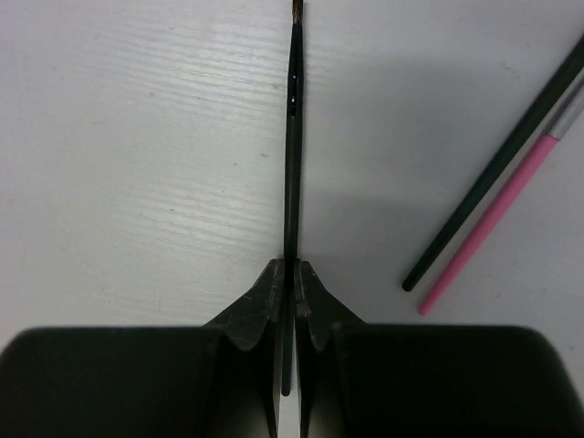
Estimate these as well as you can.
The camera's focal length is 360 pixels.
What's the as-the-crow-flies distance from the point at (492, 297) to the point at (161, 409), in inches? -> 5.7 in.
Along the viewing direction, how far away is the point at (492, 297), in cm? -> 14.3 cm.
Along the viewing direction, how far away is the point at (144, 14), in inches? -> 5.0 in.
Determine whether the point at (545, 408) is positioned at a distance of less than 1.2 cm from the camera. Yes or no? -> No.
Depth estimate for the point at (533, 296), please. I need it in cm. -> 14.1 cm.
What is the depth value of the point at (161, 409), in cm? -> 3.3 cm.
